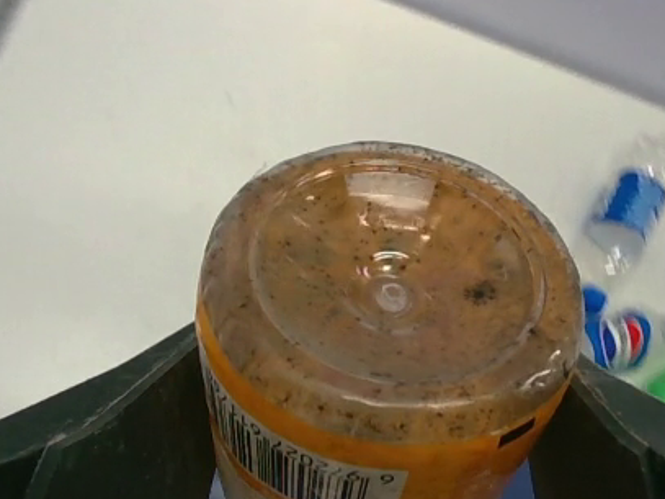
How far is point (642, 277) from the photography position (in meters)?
0.673

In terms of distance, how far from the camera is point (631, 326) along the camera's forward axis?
1.895ft

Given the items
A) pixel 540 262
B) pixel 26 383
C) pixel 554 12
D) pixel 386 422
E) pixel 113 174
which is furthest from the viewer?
pixel 554 12

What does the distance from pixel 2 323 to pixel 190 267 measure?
142mm

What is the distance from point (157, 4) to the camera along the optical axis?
630mm

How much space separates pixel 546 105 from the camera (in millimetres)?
721

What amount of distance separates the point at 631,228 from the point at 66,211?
1.720 ft

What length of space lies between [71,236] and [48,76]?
14.9cm

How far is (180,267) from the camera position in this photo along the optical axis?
54.6 centimetres

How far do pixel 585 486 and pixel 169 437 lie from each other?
67 mm

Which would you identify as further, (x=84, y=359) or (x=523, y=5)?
(x=523, y=5)

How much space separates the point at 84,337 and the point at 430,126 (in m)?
0.384

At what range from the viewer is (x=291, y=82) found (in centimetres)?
63.8

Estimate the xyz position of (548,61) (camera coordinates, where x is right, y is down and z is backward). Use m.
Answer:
(0.260, -0.226, -0.753)

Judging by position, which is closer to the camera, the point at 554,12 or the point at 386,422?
the point at 386,422

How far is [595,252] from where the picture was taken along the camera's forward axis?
0.666 meters

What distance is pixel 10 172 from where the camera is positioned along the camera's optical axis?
1.764 feet

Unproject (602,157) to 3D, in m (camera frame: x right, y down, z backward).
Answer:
(0.312, -0.106, -0.718)

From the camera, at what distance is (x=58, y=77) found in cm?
57.7

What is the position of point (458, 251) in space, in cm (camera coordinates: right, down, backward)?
(2.2, 0.0, -10.9)

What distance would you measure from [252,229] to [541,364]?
0.052m

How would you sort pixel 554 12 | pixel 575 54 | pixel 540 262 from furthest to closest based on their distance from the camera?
1. pixel 575 54
2. pixel 554 12
3. pixel 540 262

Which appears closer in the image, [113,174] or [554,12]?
[113,174]
